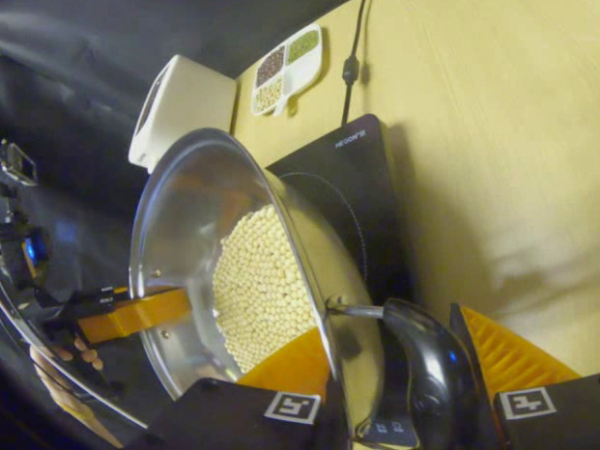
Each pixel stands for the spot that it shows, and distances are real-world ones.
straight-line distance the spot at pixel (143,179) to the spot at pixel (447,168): 805 millimetres.
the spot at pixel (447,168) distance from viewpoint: 256 millimetres.
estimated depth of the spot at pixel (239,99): 603 millimetres.
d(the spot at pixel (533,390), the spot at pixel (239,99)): 675 millimetres.
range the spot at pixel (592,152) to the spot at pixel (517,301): 155 millimetres.
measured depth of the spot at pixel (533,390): 56 millimetres.
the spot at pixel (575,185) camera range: 167 millimetres.
